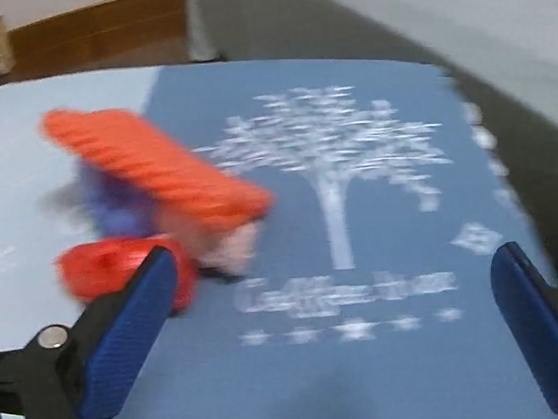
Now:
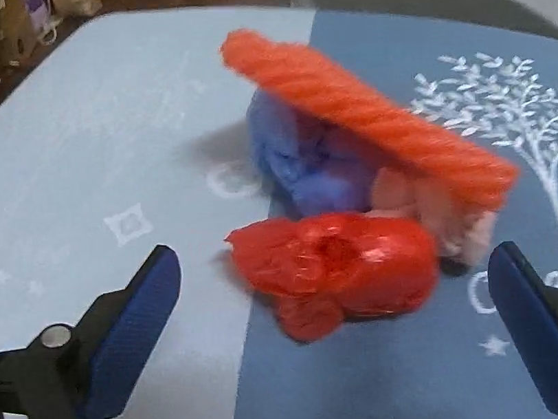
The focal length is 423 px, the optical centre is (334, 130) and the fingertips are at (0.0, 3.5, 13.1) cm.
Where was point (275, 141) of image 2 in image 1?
[89, 189]
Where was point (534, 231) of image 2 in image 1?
[301, 242]
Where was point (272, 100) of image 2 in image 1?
[81, 159]
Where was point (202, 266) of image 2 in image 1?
[52, 285]
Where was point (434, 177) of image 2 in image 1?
[176, 207]
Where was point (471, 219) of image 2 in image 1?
[217, 237]
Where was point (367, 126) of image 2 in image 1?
[127, 174]
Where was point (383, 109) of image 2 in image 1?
[141, 158]
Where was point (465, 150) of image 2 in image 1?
[192, 184]
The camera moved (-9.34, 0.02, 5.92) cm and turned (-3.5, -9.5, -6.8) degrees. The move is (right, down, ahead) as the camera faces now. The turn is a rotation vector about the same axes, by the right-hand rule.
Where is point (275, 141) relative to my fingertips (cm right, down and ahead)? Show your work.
Same point in image 1: (89, 189)
Lens distortion: too large to triangulate
Depth ≈ 20.9 cm
Right of the camera = (x - centre x) · depth / focal length = (275 - 334) · 20.9 / 423 = -2.9 cm
Down from the camera = (y - centre y) · depth / focal length = (141 - 130) · 20.9 / 423 = 0.5 cm
Offset = (right, down, depth) - fingertips = (-2.9, 0.5, 20.9) - (0.0, 3.5, 13.1) = (-2.9, -3.0, 7.8) cm
Between the fingers? no
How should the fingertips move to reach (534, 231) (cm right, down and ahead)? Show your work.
Same point in image 1: (301, 242)
Lens distortion: too large to triangulate
Depth ≈ 21.6 cm
Right of the camera ≈ 11.3 cm
Down from the camera ≈ 5.7 cm
Offset = (right, down, depth) - fingertips = (11.3, 5.7, 21.6) - (0.0, 3.5, 13.1) = (11.3, 2.2, 8.5) cm
Between the fingers? no
